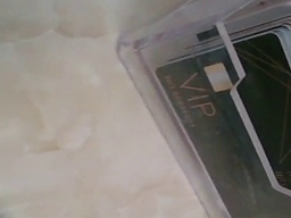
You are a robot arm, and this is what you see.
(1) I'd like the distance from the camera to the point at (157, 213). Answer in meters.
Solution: Roughly 0.201 meters
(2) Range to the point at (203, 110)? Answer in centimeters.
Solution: Roughly 18.7 centimeters
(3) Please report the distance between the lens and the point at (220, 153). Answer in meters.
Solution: Roughly 0.193 meters
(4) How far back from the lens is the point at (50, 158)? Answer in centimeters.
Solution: Roughly 17.7 centimeters
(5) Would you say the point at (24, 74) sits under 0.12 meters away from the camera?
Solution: No
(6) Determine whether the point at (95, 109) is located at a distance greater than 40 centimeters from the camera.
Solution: No
